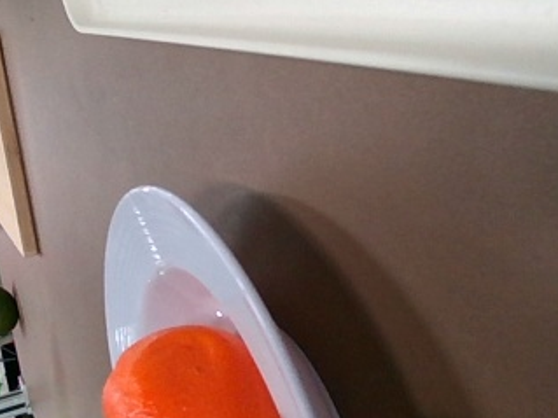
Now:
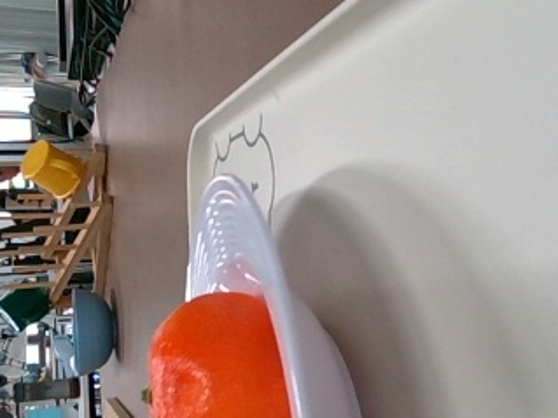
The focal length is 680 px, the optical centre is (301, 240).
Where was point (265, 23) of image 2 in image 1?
out of view
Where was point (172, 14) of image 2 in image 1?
out of view
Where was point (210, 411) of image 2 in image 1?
moved
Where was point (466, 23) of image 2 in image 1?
out of view
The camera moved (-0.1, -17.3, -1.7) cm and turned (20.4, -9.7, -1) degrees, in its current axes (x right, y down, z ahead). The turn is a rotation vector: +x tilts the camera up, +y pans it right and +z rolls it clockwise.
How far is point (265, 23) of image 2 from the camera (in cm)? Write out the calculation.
Same point in image 1: out of view, so can't triangulate
Depth ≈ 32.7 cm
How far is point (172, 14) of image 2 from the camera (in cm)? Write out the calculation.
Same point in image 1: out of view, so can't triangulate
Depth ≈ 53.6 cm
